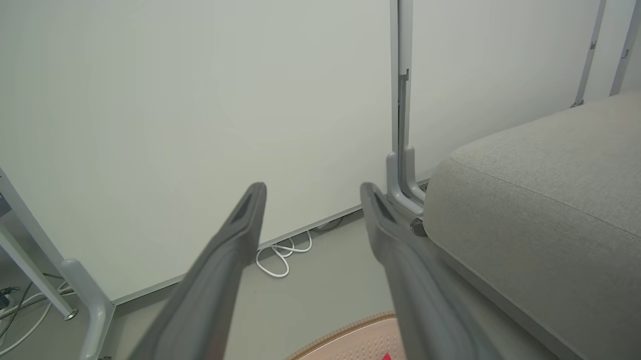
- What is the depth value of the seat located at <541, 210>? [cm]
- 38.3 centimetres from the camera.
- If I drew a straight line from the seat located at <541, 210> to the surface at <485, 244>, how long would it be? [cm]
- Looks like 13.0 centimetres.
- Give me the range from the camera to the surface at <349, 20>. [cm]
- That's 64.6 centimetres.
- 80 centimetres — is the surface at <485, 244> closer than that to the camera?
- Yes
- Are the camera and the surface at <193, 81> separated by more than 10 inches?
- Yes
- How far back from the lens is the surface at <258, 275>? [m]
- Depth: 0.773 metres.
